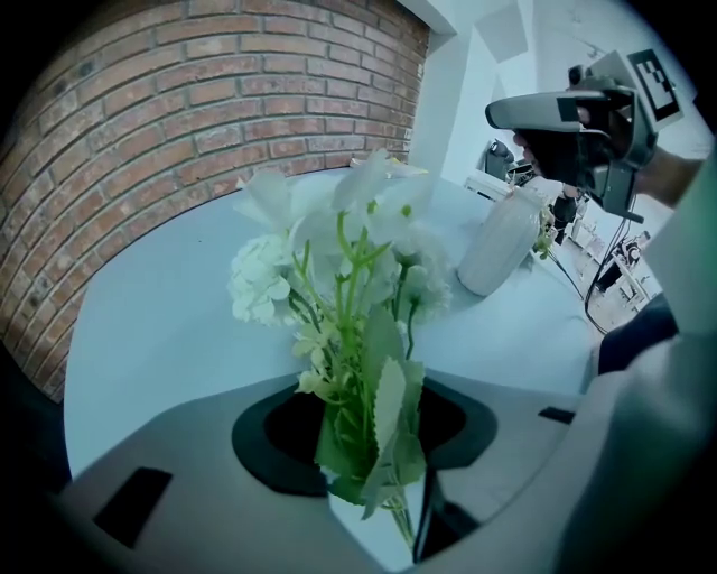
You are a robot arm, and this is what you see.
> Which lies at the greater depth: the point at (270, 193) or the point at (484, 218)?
The point at (484, 218).
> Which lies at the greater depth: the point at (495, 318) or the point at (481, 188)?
The point at (481, 188).
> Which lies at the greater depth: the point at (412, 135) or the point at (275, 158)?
The point at (412, 135).
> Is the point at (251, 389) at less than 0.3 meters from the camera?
Yes.
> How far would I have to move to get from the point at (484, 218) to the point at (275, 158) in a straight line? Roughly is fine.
0.59 meters.
